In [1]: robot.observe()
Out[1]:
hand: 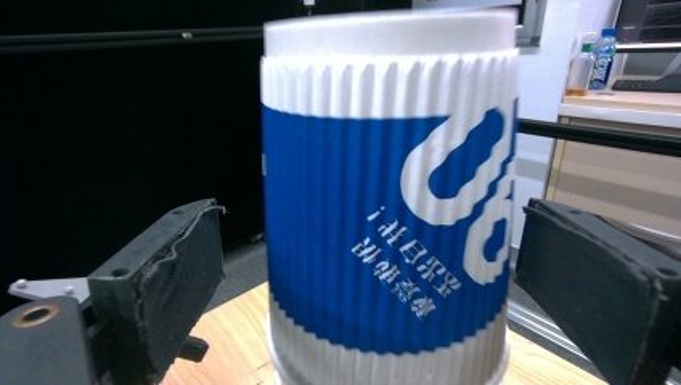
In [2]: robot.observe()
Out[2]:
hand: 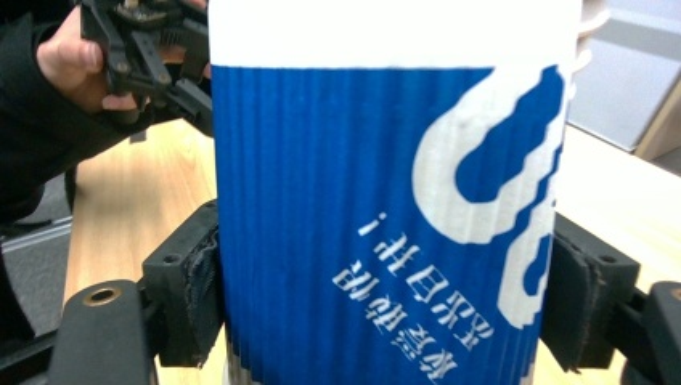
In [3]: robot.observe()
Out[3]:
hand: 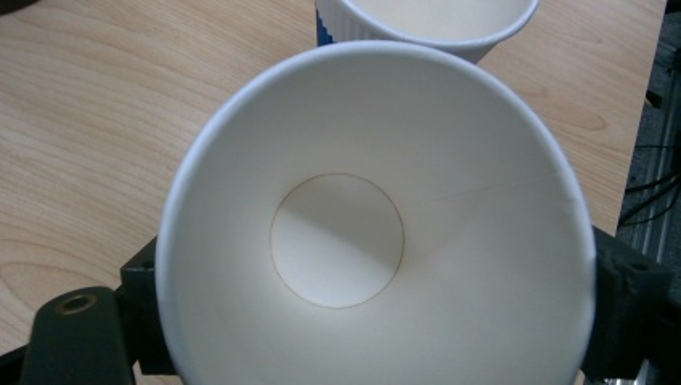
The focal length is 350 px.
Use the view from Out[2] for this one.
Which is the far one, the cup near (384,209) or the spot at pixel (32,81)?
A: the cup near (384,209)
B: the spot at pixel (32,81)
B: the spot at pixel (32,81)
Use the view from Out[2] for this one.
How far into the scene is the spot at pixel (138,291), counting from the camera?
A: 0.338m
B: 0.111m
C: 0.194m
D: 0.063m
D: 0.063m
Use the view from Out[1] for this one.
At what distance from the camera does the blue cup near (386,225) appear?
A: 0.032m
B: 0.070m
B: 0.070m
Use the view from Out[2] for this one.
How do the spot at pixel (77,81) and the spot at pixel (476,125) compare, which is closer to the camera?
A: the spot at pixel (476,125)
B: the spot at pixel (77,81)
A: the spot at pixel (476,125)
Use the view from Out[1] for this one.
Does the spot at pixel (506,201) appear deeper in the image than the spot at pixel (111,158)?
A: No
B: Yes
A: No
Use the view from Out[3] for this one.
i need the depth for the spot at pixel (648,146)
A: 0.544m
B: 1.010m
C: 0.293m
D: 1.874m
B: 1.010m
